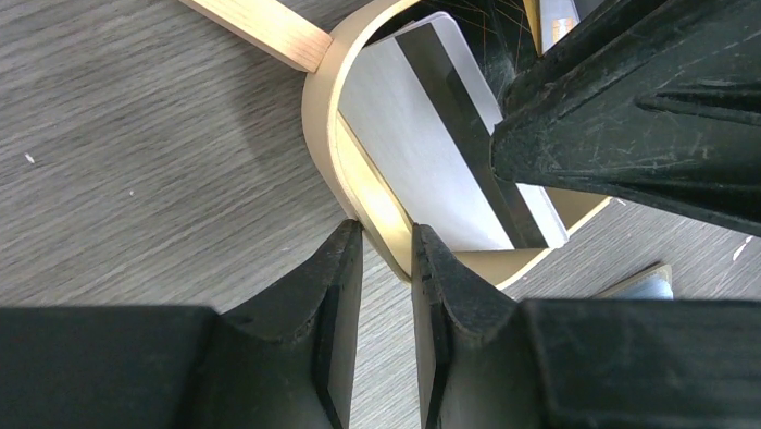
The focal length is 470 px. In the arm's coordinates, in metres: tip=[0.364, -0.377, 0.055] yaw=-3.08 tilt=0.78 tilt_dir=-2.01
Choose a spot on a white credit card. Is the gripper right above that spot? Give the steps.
White credit card: at (557, 8)
Where the gripper would land: (384, 227)
Error right in the picture ~ 0.074 m
Error up in the picture ~ 0.072 m
Picture right, in the arm's axes = (cos(yaw), sin(yaw)) = (cos(-3.08), sin(-3.08)) = (-0.998, -0.062)
Picture up, in the arm's axes = (-sin(yaw), cos(yaw)) = (0.062, -0.998)
Move = error right * picture right + error up * picture up = 0.074 * (-0.998, -0.062) + 0.072 * (0.062, -0.998) = (-0.069, -0.076) m
Goal = tip + move = (0.364, -0.377) + (-0.069, -0.076) = (0.295, -0.453) m
Length of the move = sqrt((-0.069)**2 + (-0.076)**2) = 0.103 m
Lined up (within 0.02 m)? 0.103 >= 0.02, so no
